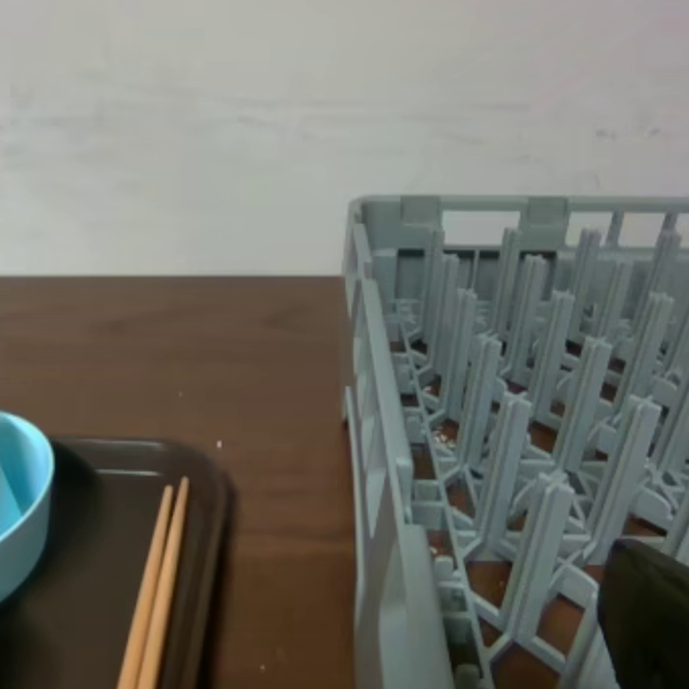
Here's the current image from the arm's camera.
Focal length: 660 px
| the chopsticks @ 153,594 left-right relation to gripper | left |
